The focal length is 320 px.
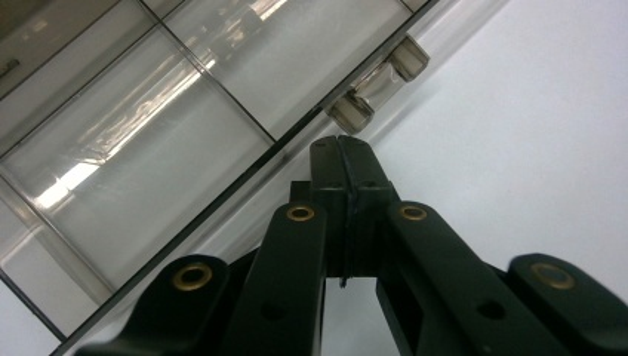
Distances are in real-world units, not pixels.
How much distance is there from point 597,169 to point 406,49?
0.085 meters

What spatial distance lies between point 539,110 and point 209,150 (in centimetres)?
12.1

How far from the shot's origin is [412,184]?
114mm

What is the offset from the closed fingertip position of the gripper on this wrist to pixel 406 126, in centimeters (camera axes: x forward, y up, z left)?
(0.8, 1.4, -2.9)

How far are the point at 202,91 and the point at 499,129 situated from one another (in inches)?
4.29

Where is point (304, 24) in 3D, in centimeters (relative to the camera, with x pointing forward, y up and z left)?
(11.9, 5.7, 0.4)

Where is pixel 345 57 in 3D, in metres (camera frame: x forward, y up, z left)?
(0.118, 0.044, -0.012)

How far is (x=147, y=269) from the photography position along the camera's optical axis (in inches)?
4.25

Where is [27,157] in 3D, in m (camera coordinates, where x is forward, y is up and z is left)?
(0.110, 0.007, 0.099)

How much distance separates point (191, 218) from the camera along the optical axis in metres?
0.110

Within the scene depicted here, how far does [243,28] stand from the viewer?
11.8 centimetres

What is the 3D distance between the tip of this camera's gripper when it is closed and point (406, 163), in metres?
0.029

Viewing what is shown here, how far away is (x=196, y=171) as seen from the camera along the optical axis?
0.112 meters

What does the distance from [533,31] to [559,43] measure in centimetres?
1.1

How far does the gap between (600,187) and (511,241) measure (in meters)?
0.039

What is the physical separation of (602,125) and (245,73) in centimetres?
13.3

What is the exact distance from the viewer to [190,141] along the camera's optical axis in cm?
11.3

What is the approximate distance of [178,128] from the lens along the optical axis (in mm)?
113

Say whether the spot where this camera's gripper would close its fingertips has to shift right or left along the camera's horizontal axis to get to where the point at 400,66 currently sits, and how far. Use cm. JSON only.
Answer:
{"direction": "right", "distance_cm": 2.3}

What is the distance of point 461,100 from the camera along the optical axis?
118 millimetres

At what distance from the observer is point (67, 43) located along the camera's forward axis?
0.371 ft

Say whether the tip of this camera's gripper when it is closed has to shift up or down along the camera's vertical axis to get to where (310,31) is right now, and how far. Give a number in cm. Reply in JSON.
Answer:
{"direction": "up", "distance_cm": 4.9}
